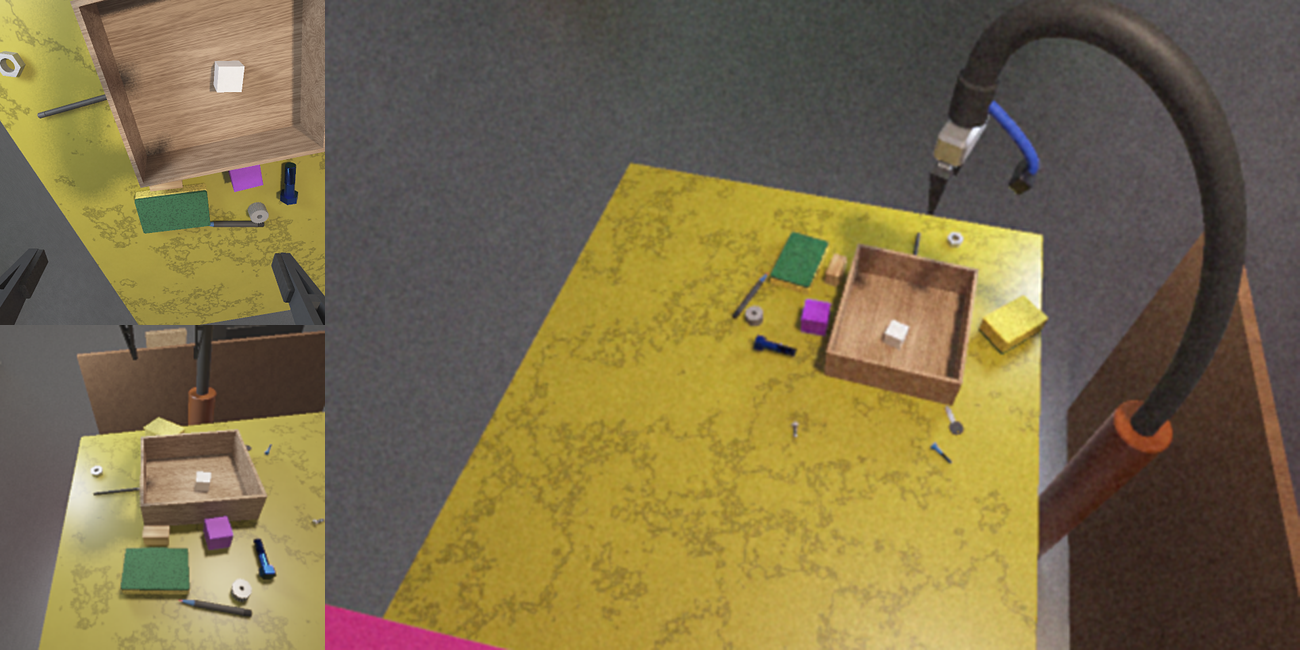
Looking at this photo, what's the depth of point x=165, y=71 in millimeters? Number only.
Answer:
340
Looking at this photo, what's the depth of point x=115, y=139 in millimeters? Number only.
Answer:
397
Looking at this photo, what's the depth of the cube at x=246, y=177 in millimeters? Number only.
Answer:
376
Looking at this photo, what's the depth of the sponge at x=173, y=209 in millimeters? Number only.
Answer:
434
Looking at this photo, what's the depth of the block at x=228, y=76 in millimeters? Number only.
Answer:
312
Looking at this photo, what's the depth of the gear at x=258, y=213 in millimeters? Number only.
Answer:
441
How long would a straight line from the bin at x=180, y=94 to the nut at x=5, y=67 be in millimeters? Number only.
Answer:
214
